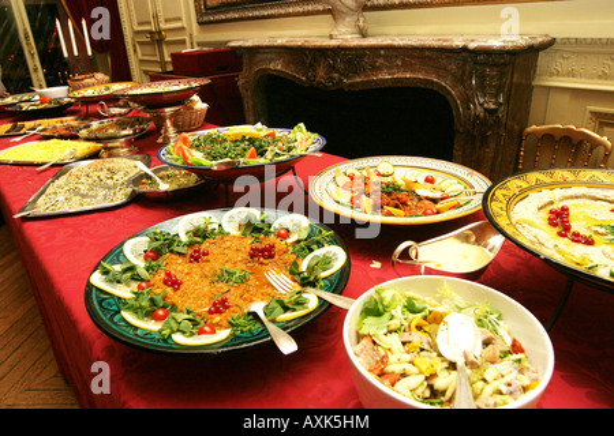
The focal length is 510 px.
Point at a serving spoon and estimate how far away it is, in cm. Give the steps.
Location: (457, 350)
Edges: (456, 312), (465, 408)
Apparent span = √((465 - 456)² + (408 - 312)²) = 96 px
Real span ≈ 13.0 cm
Distance from the camera = focal length · real span / apparent span = 510 · 13.0 / 96 = 69.1 cm
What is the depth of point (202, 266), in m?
0.967
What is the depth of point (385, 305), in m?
0.756
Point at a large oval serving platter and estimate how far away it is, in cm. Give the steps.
Location: (235, 342)
Edges: (90, 315), (344, 285)
Apparent span = √((344 - 90)² + (315 - 285)²) = 256 px
Real span ≈ 39.3 cm
Distance from the camera = focal length · real span / apparent span = 510 · 39.3 / 256 = 78.3 cm
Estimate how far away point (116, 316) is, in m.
0.804
